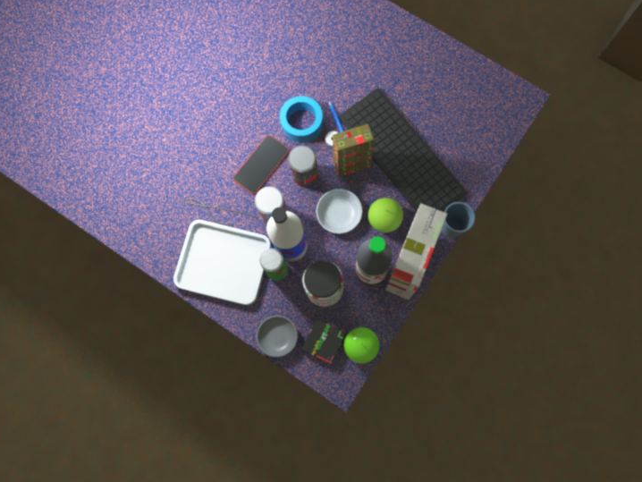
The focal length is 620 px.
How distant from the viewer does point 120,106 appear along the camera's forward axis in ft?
5.346

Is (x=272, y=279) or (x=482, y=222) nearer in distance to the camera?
(x=272, y=279)

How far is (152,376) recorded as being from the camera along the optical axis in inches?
87.04

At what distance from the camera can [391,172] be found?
5.071 feet

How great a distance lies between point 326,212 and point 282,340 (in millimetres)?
329

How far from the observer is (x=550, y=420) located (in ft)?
6.981

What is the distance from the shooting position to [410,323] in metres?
2.218

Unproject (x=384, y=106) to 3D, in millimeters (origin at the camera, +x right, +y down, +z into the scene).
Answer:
(161, -342, 1585)

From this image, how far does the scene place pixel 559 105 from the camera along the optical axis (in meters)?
2.380

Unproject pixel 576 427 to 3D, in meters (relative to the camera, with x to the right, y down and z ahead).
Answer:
(0.874, 0.636, 2.120)

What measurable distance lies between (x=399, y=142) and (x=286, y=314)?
1.676 feet

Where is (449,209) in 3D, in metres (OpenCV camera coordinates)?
(0.300, -0.073, 1.449)

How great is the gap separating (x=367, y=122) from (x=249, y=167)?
32.0 cm

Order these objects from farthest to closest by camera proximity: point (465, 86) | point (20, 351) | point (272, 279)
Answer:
point (20, 351) → point (465, 86) → point (272, 279)

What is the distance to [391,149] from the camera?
1559 millimetres

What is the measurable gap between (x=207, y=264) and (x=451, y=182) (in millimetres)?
630

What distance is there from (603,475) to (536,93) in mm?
1325

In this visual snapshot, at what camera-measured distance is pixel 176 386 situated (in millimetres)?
2200

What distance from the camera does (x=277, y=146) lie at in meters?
1.581

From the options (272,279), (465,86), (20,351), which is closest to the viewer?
(272,279)

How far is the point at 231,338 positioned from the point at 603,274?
1.358m
